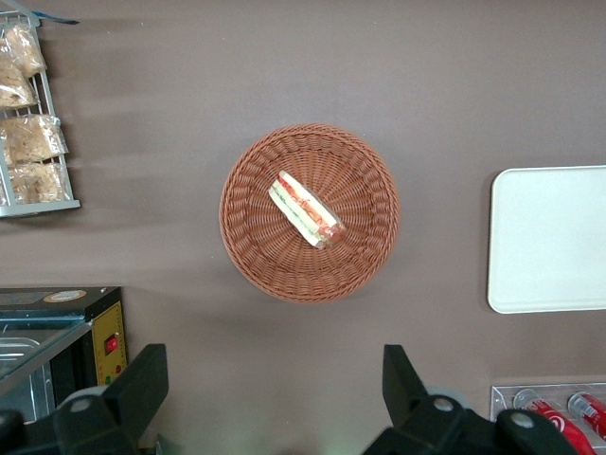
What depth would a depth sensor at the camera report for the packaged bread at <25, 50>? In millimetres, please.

527 millimeters

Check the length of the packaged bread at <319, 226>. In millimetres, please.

133 millimeters

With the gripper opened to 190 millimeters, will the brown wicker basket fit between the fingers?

no

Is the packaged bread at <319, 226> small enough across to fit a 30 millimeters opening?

no

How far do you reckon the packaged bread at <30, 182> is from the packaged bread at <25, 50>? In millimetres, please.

187 millimeters

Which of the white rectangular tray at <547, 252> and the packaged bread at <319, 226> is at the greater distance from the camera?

the white rectangular tray

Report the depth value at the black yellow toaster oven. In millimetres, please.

473 millimeters

